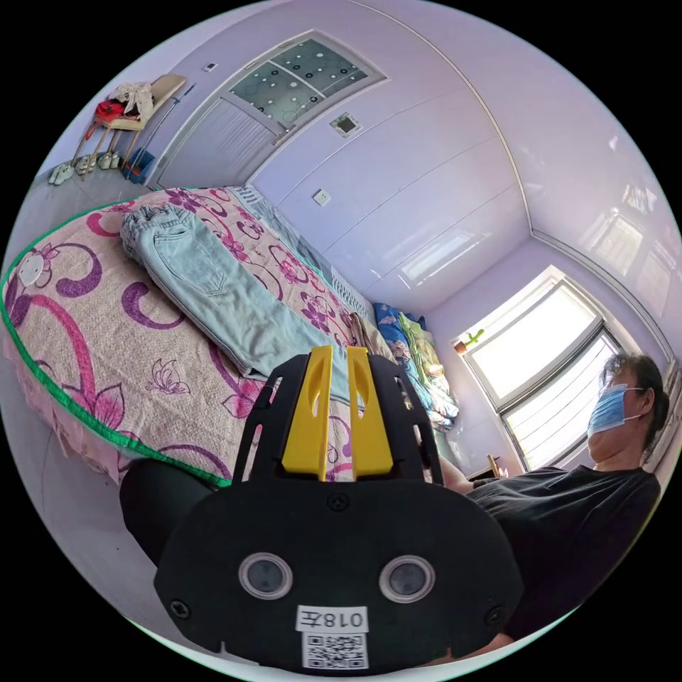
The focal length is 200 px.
Q: Any idea how far the surface at (449, 430) is from the surface at (317, 268)?
A: 1.65 m.
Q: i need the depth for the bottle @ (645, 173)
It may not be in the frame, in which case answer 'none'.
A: none
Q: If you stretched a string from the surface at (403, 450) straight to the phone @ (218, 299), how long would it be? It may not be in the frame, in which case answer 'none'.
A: none
Q: does the surface at (458, 252) exceed 1 m in distance from the camera
A: Yes.
